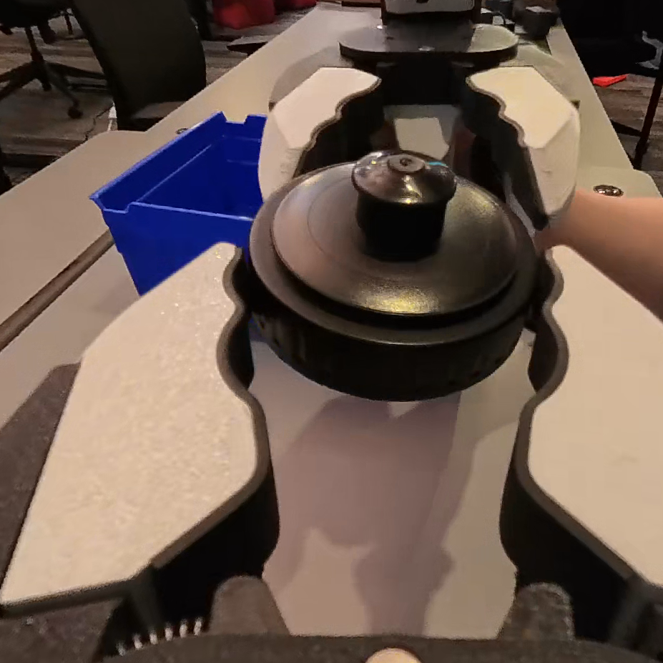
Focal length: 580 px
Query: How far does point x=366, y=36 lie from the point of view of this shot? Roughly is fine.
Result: 23 cm
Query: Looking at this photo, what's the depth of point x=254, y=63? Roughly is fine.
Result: 122 cm
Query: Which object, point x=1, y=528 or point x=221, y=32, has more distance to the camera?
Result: Point x=221, y=32
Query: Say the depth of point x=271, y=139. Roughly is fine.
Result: 17 cm
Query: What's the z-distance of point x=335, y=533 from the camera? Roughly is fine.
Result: 34 cm
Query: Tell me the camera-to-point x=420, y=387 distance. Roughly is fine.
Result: 11 cm
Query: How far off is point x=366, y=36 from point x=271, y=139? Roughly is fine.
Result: 9 cm
